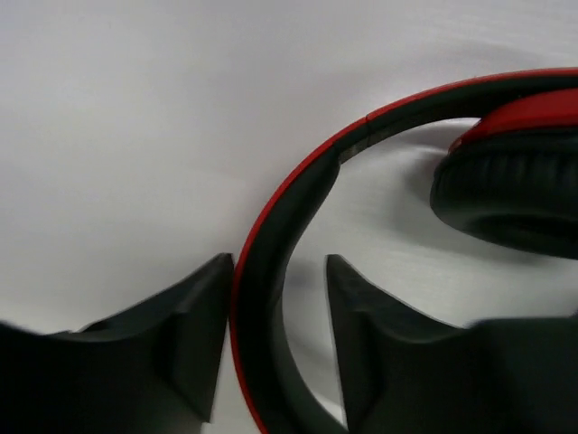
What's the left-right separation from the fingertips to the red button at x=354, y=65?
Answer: No red button in view, so I can't say.
Sideways adjustment for the black-lined headband at x=287, y=217?
Answer: Right by 0.4 cm
